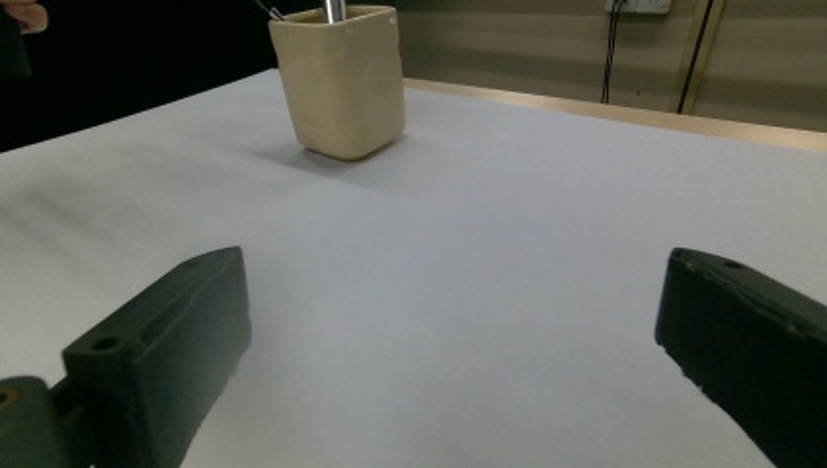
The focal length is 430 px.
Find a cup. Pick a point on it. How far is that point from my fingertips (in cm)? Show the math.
Where the fingertips would meet: pixel (446, 258), depth ≈ 11.2 cm
Cup: pixel (340, 63), depth ≈ 30.9 cm
Forward = object depth − fingertip depth = 30.9 − 11.2 = 19.7 cm
Right of the fingertips ≈ -6.2 cm
Down from the fingertips ≈ -13.1 cm
Total distance = √(forward² + right² + down²) = √(19.7² + (-6.2)² + (-13.1)²) = 24.5 cm
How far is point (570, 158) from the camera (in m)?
0.33
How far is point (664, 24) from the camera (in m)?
1.19
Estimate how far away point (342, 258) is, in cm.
25.2
